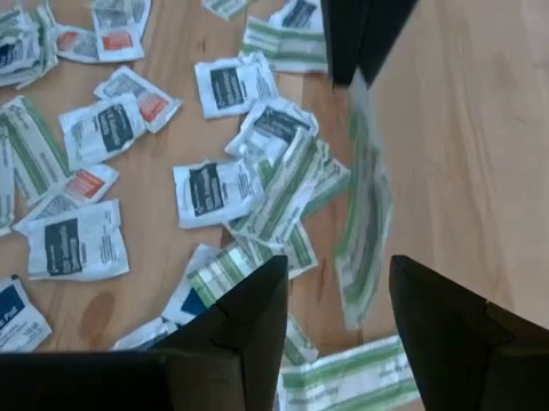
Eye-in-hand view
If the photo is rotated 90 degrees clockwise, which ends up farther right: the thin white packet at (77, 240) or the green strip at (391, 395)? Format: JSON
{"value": "the thin white packet"}
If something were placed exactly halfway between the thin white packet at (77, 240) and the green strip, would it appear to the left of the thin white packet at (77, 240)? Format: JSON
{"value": "no"}
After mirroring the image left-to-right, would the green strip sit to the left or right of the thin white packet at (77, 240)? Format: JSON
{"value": "left"}
